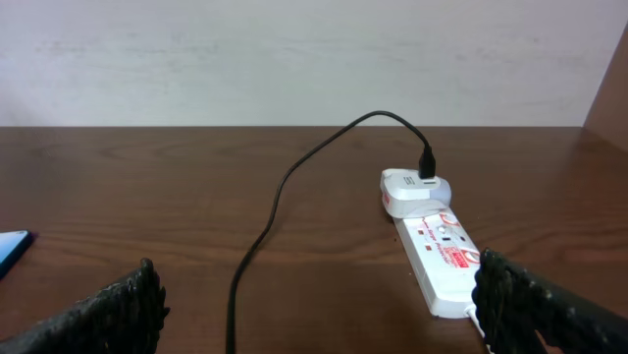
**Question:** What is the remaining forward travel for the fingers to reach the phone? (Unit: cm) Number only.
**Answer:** 19.8

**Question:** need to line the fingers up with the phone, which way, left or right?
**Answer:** left

